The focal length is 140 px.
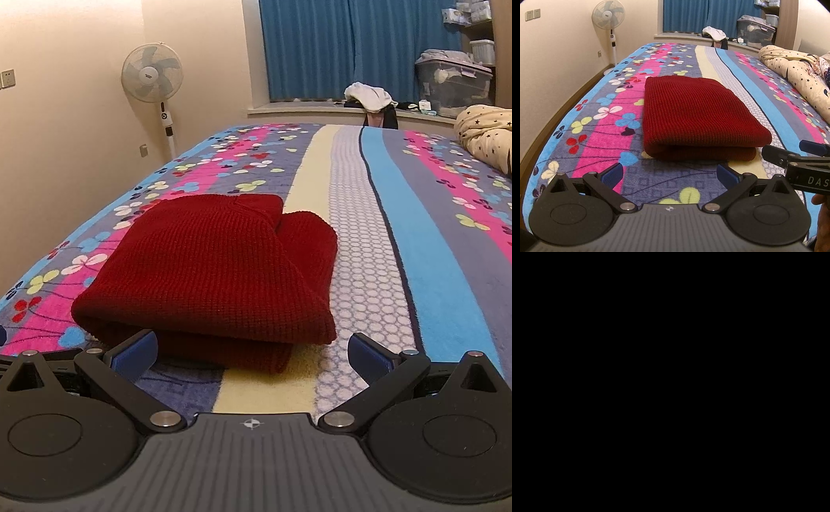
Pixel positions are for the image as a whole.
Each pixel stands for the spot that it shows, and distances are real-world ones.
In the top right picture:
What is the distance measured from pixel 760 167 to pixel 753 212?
26.5 cm

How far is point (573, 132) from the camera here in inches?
12.34

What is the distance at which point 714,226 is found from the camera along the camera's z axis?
0.153 ft

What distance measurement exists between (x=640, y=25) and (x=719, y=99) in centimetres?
196.2

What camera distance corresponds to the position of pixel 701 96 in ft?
0.980

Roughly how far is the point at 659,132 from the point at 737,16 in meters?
2.779

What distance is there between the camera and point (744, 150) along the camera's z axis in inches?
10.09

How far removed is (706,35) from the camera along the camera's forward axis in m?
1.741

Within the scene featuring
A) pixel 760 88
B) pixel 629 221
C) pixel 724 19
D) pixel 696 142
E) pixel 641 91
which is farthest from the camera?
pixel 724 19

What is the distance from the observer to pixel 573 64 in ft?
3.909

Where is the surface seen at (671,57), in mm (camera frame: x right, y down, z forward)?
(3, -486, 882)

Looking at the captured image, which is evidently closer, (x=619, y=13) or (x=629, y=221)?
(x=629, y=221)

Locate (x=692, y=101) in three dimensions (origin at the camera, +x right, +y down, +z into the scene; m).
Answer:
(0.043, -0.056, 0.285)

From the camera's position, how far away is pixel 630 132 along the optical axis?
0.326 meters

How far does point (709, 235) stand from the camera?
0.042m

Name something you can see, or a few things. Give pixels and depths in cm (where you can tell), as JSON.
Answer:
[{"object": "standing fan", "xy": [609, 25], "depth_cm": 135.2}, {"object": "striped flowered bedspread", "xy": [605, 136], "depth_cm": 31.2}, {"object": "storage box", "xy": [754, 36], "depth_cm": 157.2}, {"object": "cream star-print duvet", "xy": [797, 77]}, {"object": "dark red knitted garment", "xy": [694, 116], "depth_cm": 25.8}]

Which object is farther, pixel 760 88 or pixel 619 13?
pixel 619 13

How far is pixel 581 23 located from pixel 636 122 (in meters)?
1.664
